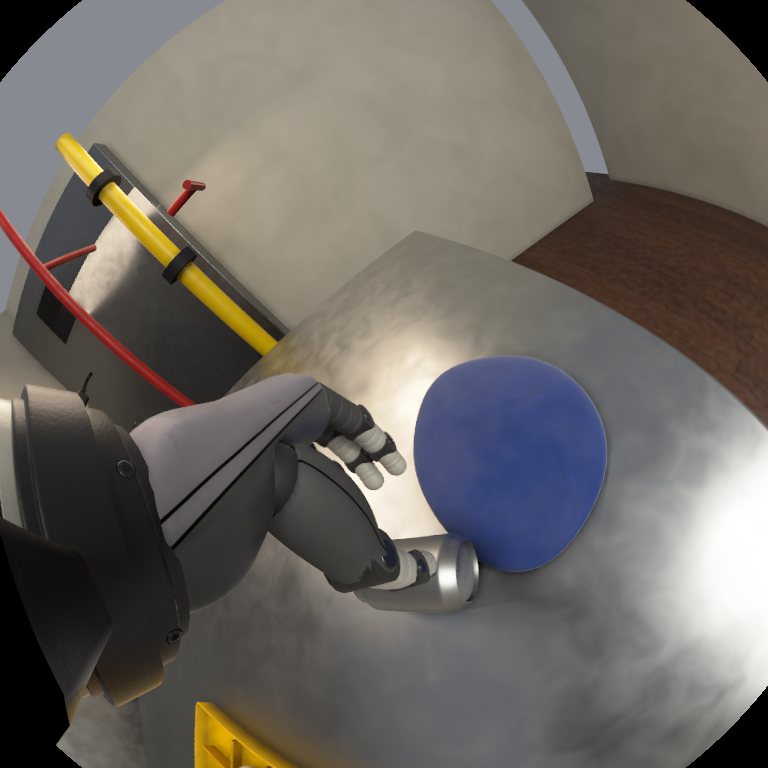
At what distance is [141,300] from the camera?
50.23 inches

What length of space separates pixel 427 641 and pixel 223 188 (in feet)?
6.21

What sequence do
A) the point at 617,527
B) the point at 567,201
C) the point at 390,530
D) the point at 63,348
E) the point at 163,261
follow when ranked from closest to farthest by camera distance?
the point at 617,527 → the point at 390,530 → the point at 163,261 → the point at 63,348 → the point at 567,201

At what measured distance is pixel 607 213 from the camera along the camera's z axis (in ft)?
5.11

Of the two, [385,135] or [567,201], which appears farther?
[567,201]

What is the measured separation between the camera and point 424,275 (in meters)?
0.61

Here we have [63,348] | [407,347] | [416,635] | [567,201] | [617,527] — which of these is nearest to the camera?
[617,527]

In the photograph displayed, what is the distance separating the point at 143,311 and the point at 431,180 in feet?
6.28

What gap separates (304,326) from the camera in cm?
87.1

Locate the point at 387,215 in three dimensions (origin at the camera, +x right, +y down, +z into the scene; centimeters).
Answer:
(2.1, -100.0, 155.3)

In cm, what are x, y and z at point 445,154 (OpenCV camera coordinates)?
(37.5, -140.1, 138.9)

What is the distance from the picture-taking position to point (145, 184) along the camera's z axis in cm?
100.1

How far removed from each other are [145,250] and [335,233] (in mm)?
1127

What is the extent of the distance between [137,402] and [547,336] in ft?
7.76

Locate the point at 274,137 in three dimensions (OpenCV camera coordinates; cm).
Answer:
(-59.1, -133.1, 111.8)

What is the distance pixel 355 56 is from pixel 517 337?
1892 millimetres

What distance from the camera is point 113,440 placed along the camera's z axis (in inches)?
1.38

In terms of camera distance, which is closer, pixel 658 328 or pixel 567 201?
pixel 658 328

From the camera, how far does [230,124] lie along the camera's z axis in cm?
99.1

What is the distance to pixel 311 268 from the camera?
162.3 cm

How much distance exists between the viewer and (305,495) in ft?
0.23

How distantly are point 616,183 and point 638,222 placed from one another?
2.913 ft

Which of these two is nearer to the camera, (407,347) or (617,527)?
(617,527)
